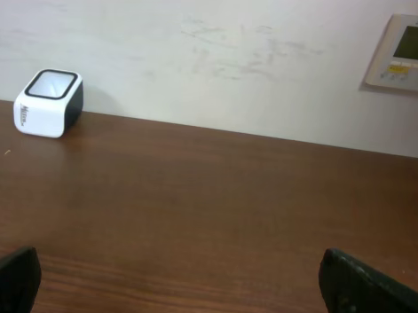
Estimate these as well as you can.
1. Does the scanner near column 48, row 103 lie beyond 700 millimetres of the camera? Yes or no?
no
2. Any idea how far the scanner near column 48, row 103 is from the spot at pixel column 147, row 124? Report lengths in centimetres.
about 20.1 centimetres
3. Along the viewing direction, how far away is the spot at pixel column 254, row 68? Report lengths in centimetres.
about 58.1 centimetres
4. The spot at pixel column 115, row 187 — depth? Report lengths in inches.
about 15.6 inches
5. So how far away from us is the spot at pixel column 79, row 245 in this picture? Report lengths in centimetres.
about 29.4 centimetres
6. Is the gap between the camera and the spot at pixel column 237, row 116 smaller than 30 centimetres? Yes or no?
no
